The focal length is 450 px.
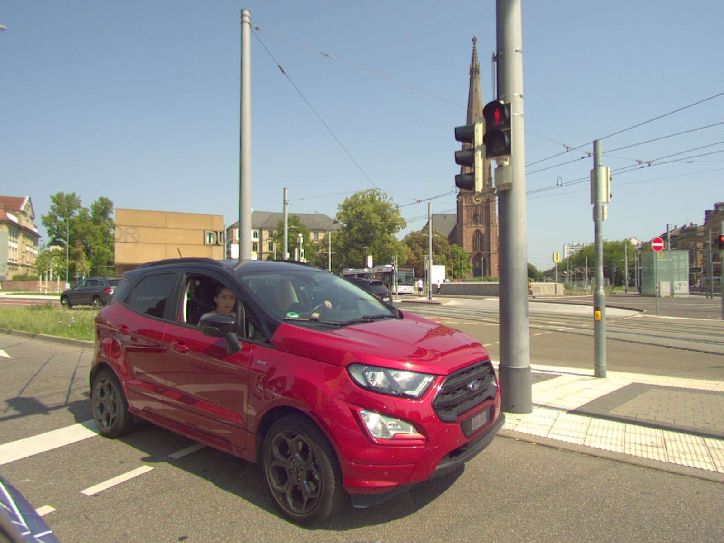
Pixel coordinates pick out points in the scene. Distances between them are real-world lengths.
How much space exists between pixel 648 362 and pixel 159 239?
40491mm

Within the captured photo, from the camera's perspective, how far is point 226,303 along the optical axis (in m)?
5.15

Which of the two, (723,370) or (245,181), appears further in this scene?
(245,181)

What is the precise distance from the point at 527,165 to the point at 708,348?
24.9ft

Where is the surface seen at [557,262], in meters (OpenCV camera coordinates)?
(20.53, -0.89, 47.43)

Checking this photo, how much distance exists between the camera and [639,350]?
9.19m

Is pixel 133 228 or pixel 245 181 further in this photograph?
pixel 133 228

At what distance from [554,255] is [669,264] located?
33.0 feet

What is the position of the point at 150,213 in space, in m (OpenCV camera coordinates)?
(-19.00, -5.07, 40.55)

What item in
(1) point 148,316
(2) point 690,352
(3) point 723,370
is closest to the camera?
(1) point 148,316

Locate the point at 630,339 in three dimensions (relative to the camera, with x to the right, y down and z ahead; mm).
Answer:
(6574, 1612, 11051)

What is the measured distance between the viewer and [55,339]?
10.2 m

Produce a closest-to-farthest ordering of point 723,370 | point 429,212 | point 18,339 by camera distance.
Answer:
point 723,370
point 18,339
point 429,212

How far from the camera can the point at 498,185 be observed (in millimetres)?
4897

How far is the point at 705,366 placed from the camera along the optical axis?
24.5ft

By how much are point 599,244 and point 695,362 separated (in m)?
3.23

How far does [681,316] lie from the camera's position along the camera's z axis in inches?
721

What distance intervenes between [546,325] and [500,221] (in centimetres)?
1151

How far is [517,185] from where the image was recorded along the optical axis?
4.70 m

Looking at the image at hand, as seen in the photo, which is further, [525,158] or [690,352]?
[690,352]

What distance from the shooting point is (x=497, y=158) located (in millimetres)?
4831

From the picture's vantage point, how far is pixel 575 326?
572 inches

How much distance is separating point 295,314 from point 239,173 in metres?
5.89
